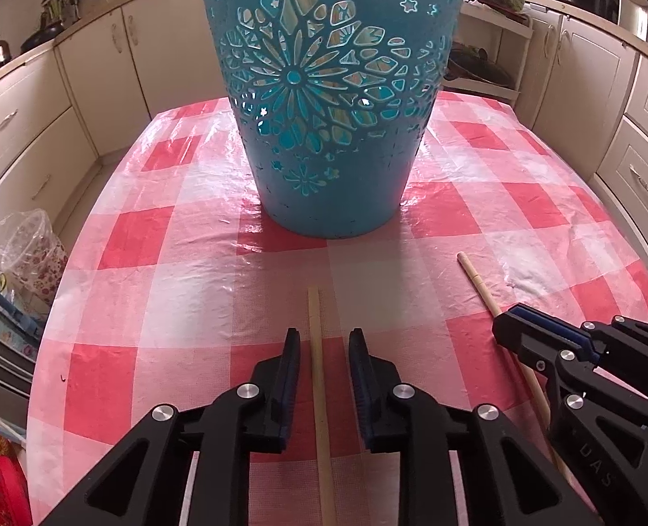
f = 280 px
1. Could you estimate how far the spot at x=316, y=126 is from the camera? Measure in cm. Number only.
10.6
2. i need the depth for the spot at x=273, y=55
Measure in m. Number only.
0.082
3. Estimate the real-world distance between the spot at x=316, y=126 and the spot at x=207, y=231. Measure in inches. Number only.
4.2
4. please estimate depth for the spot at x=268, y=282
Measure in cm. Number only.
15.1
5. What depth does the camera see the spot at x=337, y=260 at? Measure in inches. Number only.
6.3
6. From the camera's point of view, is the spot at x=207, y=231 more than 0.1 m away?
Yes
